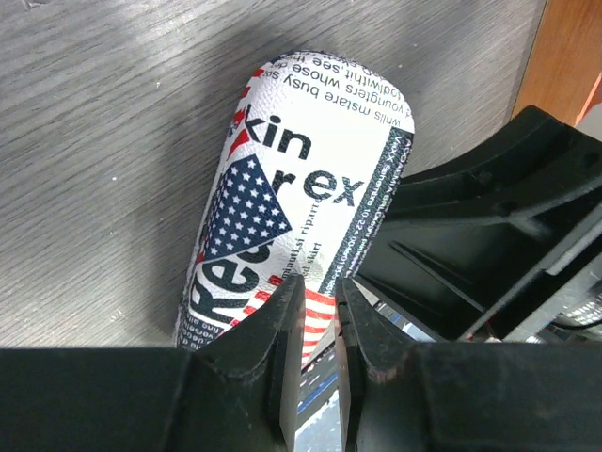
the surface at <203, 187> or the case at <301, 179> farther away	The surface at <203, 187>
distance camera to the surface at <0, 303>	5.1 inches
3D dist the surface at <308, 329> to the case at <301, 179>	2.5 inches
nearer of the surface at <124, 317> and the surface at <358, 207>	The surface at <358, 207>
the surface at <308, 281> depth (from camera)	5.8 inches
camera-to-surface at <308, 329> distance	6.2 inches
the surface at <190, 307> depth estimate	6.1 inches
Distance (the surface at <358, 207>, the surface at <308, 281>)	1.3 inches
